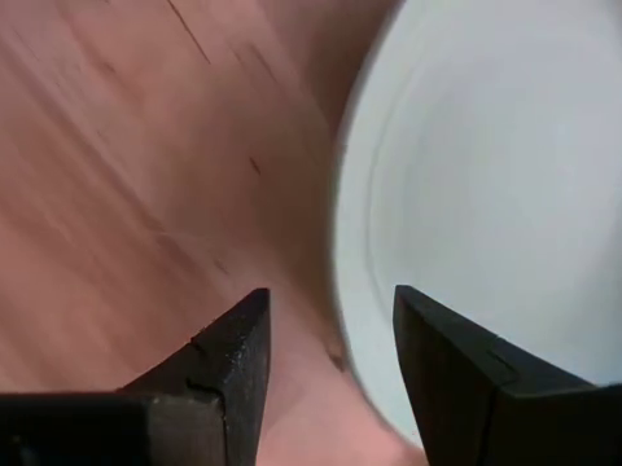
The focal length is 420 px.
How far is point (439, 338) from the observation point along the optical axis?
7.9 centimetres

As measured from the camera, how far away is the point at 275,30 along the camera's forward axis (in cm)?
11.9

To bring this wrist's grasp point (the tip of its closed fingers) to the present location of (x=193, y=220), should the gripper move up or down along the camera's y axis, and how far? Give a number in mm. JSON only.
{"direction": "up", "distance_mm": 22}

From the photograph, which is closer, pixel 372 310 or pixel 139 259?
pixel 139 259

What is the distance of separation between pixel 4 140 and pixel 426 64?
12.1 centimetres

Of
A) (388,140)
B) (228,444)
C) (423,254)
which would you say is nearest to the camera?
(228,444)

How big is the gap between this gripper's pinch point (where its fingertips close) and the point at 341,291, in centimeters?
1.9

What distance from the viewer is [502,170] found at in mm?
162

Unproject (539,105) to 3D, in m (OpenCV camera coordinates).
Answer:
(0.087, -0.049, 0.163)

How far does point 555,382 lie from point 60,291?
0.12m

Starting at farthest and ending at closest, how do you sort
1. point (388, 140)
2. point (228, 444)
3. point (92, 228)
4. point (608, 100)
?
point (608, 100), point (388, 140), point (92, 228), point (228, 444)

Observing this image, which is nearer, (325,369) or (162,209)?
(162,209)

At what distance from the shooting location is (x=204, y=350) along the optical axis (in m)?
0.07

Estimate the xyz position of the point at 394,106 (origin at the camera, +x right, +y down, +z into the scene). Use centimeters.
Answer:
(2.6, -3.9, 13.1)

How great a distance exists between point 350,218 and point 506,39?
8.6 centimetres

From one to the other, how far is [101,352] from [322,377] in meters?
0.08

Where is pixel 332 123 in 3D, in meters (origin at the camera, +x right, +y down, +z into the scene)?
(0.007, -0.034, 0.133)

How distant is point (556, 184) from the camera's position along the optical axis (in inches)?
6.96

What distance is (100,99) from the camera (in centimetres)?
10.5

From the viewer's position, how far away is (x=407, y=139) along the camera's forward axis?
0.14m

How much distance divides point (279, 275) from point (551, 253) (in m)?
0.12

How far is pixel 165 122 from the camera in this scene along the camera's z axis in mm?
113

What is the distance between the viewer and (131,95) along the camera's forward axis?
10.8 cm

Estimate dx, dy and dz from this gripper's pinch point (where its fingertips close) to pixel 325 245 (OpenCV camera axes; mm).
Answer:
(-2, -15, 33)

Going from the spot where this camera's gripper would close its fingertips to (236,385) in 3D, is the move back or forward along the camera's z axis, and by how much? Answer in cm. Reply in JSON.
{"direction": "back", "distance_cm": 4.5}

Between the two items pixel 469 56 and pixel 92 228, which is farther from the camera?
pixel 469 56

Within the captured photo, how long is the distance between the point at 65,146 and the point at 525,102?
0.508 ft
